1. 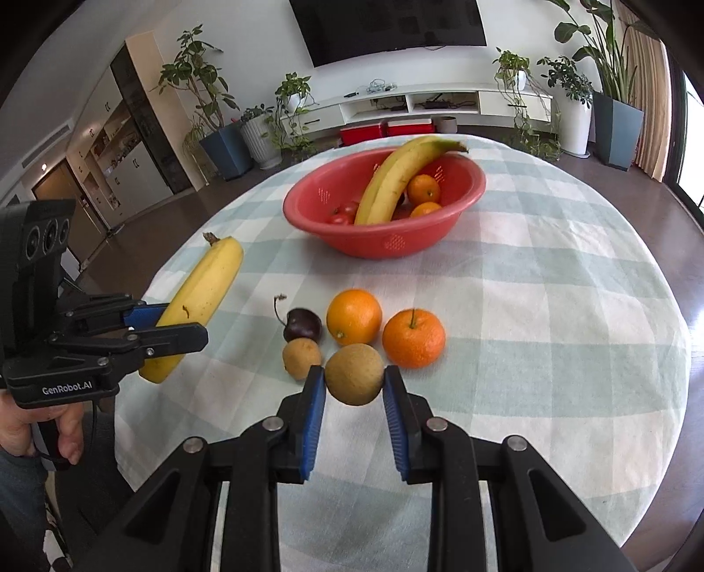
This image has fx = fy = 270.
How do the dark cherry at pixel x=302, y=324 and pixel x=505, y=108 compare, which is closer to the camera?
The dark cherry at pixel x=302, y=324
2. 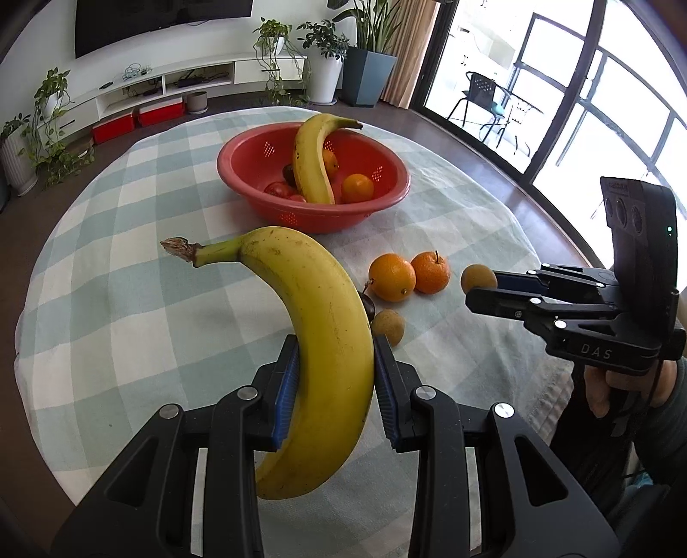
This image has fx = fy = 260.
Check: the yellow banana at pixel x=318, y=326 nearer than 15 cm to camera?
Yes
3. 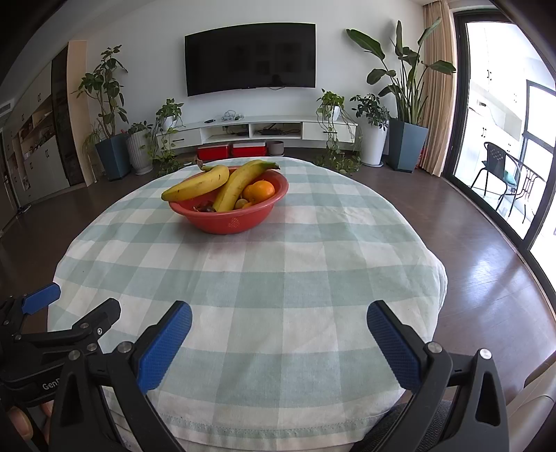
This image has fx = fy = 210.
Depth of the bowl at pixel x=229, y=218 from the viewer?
Around 28.1 cm
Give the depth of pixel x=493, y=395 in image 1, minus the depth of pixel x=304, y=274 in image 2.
2.7 cm
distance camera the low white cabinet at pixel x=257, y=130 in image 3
Around 202.5 cm
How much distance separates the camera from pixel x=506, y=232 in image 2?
Around 33.0 cm
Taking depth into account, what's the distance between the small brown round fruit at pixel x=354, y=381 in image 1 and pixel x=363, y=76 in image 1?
Around 235.2 cm
